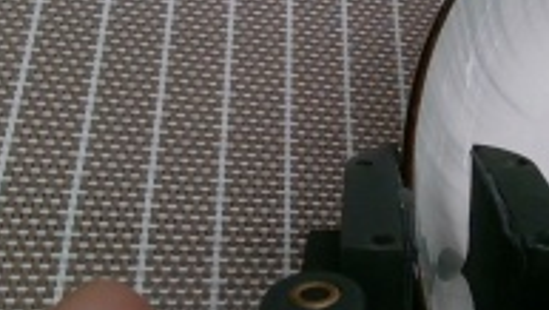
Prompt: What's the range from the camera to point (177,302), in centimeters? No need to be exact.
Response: 11 centimeters.

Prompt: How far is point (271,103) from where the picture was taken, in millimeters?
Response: 131 millimeters.

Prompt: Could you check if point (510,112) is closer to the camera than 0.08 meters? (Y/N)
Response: N.

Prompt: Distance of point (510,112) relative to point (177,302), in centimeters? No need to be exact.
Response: 7 centimeters.

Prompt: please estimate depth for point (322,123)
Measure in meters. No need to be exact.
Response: 0.13 meters.

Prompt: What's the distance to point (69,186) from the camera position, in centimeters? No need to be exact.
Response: 12 centimeters.

